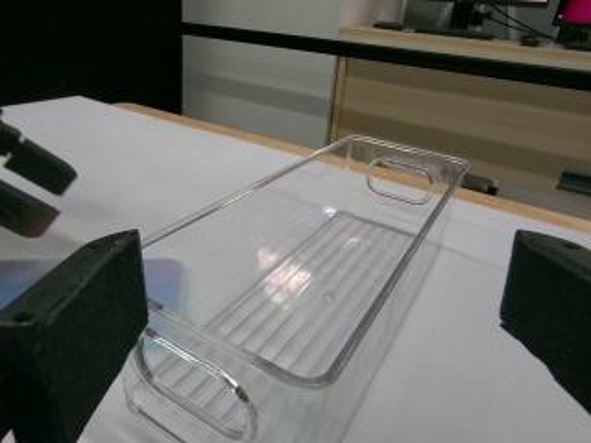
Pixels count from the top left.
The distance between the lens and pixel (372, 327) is 0.140 meters.
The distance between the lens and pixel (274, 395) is 0.114 meters.
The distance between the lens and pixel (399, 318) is 0.223 meters.
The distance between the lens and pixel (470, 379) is 0.213 meters.
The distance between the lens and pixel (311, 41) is 1.175 meters.
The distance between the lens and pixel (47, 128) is 0.520 meters.
